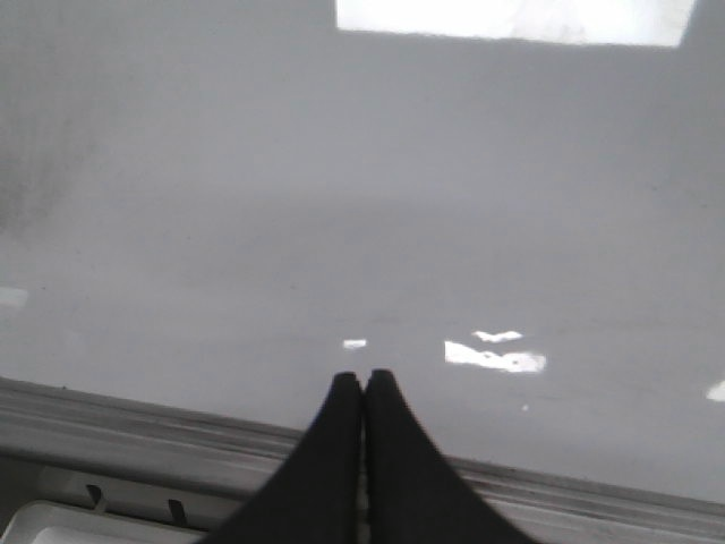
Operator: is point (279, 484) further away than 52 millimetres from cam
Format: JSON
Robot: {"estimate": true}
Operator: Tell me the distance between the camera and point (314, 422). Measure in millimetres. Format: JSON
Robot: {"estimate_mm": 92}
Operator: camera-to-point (521, 527) minus camera-to-point (391, 508), in millimetres? Format: JSON
Robot: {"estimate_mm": 167}
Operator: How far off is point (267, 521) from whoever took this picture, in millimetres? Format: JSON
Robot: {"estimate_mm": 65}
Operator: What's the camera's distance to point (324, 526), in millimetres? Format: JSON
Robot: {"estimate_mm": 64}
